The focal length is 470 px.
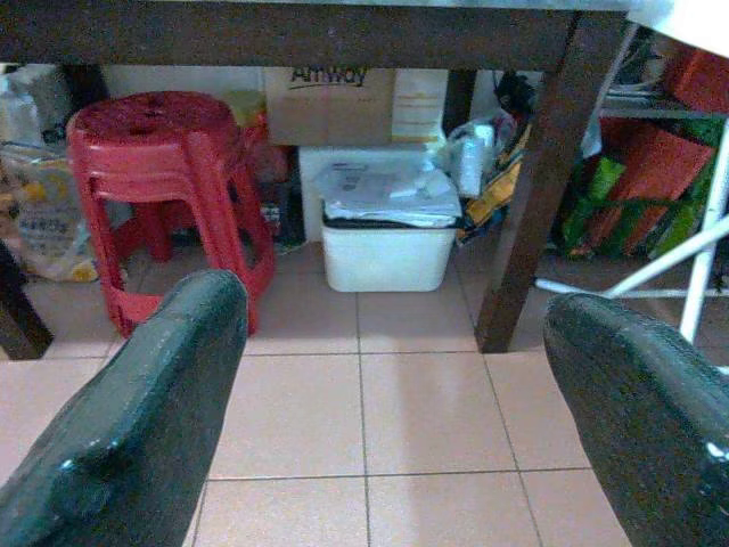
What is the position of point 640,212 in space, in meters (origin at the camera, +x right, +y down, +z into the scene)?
(0.663, -0.150, 1.131)

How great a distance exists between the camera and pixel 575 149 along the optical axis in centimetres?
71.5

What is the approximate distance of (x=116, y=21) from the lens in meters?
0.558

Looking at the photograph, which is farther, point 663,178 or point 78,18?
point 663,178

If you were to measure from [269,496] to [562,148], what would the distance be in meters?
0.739

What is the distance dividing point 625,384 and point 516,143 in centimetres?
105.3

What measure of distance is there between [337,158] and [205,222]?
0.402 metres

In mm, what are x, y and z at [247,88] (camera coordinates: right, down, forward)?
(-316, -478, 1190)

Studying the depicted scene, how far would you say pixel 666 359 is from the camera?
6.8cm

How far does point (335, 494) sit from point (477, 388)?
35.7 centimetres

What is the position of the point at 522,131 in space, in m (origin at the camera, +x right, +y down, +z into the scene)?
(0.338, -0.316, 1.028)

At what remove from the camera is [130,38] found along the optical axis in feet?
1.880

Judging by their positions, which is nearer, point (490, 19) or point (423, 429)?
point (490, 19)

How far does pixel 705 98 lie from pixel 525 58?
668 mm

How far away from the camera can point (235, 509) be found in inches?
29.89

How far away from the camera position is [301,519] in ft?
2.477

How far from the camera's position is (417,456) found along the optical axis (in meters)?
0.846

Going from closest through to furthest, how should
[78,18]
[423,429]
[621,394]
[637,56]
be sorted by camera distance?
[621,394], [78,18], [423,429], [637,56]

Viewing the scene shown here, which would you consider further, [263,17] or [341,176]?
[341,176]

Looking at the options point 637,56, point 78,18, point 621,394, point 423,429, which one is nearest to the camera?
point 621,394

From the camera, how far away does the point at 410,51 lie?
608 mm

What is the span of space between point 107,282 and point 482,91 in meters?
1.038

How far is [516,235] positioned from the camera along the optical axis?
824mm
